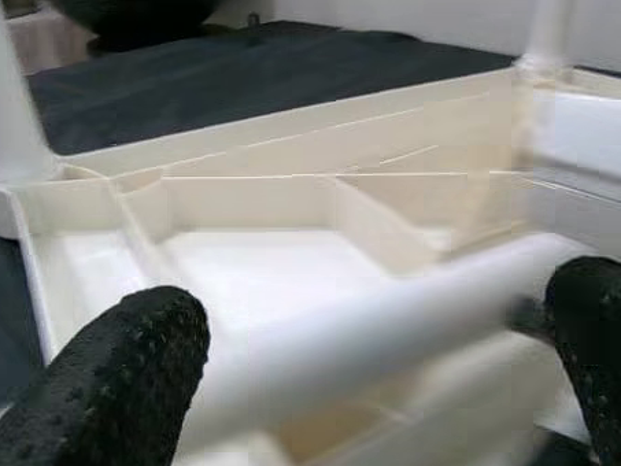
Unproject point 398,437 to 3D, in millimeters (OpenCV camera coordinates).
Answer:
(27, 64, 169)

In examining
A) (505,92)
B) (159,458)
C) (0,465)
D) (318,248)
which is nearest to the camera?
(0,465)

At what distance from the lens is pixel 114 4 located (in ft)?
2.950

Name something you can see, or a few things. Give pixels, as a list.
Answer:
- loose leg (363,325)

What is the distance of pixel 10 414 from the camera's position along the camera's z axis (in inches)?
2.53

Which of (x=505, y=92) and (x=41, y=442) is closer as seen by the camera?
(x=41, y=442)

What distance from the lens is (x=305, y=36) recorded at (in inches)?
32.83

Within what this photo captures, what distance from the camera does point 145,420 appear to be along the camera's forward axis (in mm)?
75

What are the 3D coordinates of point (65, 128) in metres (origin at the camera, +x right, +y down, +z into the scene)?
(-0.217, -0.093, 0.506)

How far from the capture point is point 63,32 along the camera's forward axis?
3.573 ft

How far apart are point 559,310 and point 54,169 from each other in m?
0.326

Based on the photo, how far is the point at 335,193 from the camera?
300 millimetres

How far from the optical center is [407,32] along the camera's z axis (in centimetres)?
85.1

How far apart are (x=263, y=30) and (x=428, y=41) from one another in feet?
0.817

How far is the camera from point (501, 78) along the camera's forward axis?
51.1cm

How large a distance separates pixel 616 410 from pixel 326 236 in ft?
0.753

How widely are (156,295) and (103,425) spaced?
30 mm

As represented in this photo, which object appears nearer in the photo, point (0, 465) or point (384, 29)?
point (0, 465)
